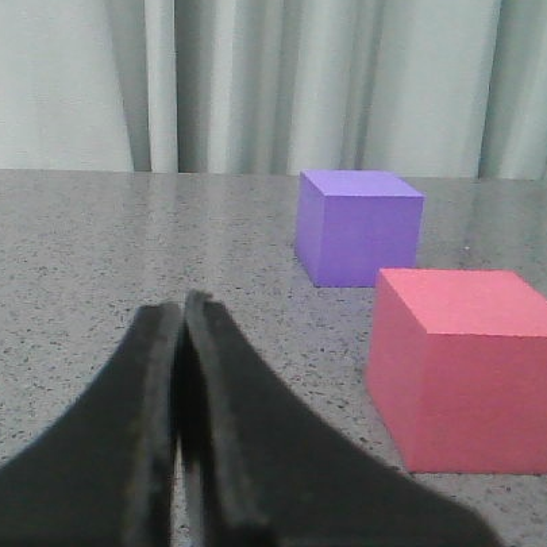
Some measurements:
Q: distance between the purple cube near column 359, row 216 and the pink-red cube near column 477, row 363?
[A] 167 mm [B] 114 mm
A

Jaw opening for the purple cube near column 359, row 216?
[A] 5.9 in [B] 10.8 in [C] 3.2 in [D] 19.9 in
C

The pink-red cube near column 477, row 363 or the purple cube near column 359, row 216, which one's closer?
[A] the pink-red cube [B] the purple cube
A

